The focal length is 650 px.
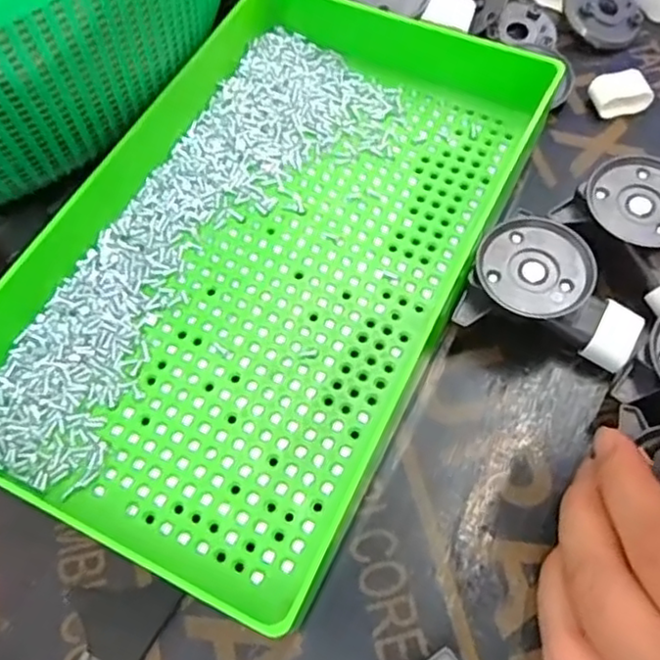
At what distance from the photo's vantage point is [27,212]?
10.94 inches

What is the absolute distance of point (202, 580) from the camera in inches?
8.19

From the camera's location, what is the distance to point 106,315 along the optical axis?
0.824 feet

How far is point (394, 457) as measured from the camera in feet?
0.77

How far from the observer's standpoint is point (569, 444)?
0.23 m

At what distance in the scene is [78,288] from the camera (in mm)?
256

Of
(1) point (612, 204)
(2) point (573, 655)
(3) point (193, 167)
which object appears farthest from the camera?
(3) point (193, 167)

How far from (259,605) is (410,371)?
9.4cm

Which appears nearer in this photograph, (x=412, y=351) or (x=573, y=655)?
(x=573, y=655)

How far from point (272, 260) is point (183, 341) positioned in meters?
0.05

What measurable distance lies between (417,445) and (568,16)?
239mm

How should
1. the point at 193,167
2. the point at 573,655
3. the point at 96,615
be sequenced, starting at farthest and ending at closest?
the point at 193,167, the point at 96,615, the point at 573,655

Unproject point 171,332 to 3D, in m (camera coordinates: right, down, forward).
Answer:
(-0.060, 0.001, 0.250)

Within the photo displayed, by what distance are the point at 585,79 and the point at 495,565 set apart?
23.5 cm

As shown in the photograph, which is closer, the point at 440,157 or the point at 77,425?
the point at 77,425

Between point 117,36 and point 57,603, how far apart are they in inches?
7.83

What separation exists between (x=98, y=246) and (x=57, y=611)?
0.14 metres

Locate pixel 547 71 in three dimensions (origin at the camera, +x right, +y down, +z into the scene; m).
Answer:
(0.092, -0.109, 0.270)

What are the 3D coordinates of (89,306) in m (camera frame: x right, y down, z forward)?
(-0.092, -0.009, 0.253)

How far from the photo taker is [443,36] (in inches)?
11.05

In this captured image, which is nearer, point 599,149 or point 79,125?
point 79,125

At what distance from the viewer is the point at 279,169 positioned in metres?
0.28

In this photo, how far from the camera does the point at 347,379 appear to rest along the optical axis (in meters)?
0.24
